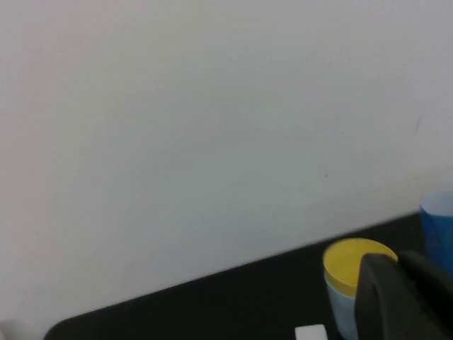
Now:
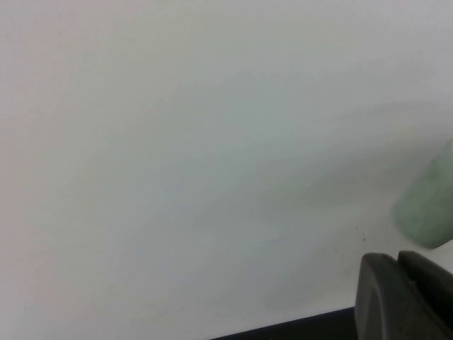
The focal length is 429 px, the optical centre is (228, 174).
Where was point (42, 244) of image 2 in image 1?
[4, 200]
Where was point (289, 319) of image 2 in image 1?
[262, 258]
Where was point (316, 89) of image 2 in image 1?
[281, 25]
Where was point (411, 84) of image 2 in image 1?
[378, 16]
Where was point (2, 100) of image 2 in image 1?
out of view
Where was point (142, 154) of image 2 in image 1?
[100, 102]
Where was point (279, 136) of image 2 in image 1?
[245, 77]
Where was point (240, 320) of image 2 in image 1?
[213, 262]
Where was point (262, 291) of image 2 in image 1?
[234, 233]
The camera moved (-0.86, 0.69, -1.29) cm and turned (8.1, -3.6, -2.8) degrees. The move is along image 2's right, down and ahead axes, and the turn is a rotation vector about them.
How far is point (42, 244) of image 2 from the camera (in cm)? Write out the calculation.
Same point in image 1: (4, 200)
Lens distortion: small
Without the rotation = (4, 200) rotated by (-8.1, 3.6, 2.8) degrees = (31, 250)
Parallax in x = 31 - 42 = -11 px
Pixels from centre = 31 - 228 = -197 px
Depth = (focal length · move right - pixels from centre · move ahead) / parallax = (429 · (-0.86) - (-197) · (-1.29)) / (-11) = (-368.94 - 254.13) / (-11) = -623.07 / (-11) = 56.6 cm
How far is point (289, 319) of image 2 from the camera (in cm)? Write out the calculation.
Same point in image 1: (262, 258)
Lens distortion: small
Without the rotation = (262, 258) rotated by (-8.1, 3.6, 2.8) degrees = (285, 326)
Parallax in y = 326 - 319 = 7 px, too small to triangulate
Depth ≈ 66.9 cm
